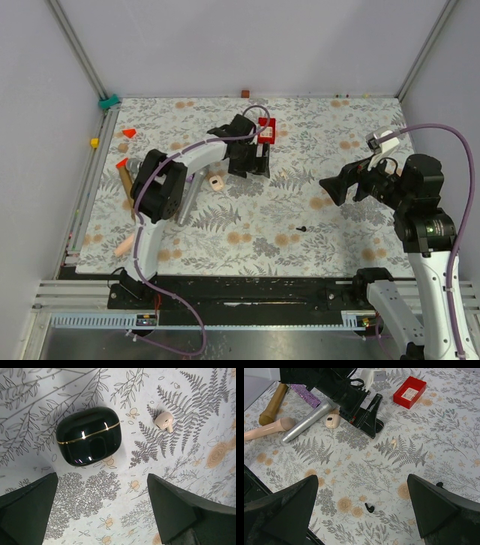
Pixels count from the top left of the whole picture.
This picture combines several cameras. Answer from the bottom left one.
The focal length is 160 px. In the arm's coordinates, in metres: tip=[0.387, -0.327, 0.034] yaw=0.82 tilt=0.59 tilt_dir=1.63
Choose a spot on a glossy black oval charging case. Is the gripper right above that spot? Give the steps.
Glossy black oval charging case: at (89, 435)
Where the gripper would land: (93, 466)
Gap right in the image ≈ -0.012 m
Gap up in the image ≈ 0.042 m
Image right, in the arm's axes = (cos(yaw), sin(yaw)) = (cos(0.82), sin(0.82)) = (0.682, 0.731)
Image up, in the arm's axes = (-sin(yaw), cos(yaw)) = (-0.731, 0.682)
Move = gap right × image right + gap up × image up = -0.012 × (0.682, 0.731) + 0.042 × (-0.731, 0.682) = (-0.039, 0.020) m
New position = tip + move = (0.387, -0.327) + (-0.039, 0.020) = (0.348, -0.307) m
Distance to move = √((-0.039)² + 0.020²) = 0.044 m
Lined up (within 0.02 m)? 0.044 ≥ 0.02, so no
